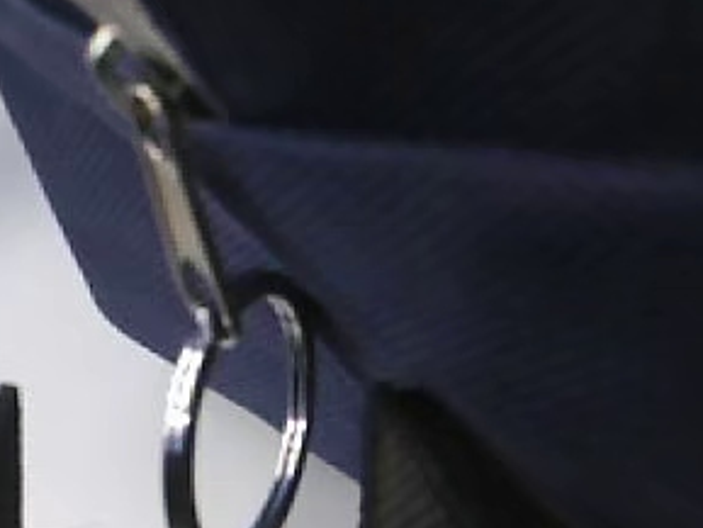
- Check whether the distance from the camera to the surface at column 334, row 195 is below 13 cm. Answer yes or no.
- yes
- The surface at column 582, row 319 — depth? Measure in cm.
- around 8.9 cm
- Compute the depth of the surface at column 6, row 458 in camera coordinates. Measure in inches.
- around 4.2 in
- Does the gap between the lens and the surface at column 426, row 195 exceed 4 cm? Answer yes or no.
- yes
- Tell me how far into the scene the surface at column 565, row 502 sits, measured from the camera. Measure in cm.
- around 10.9 cm
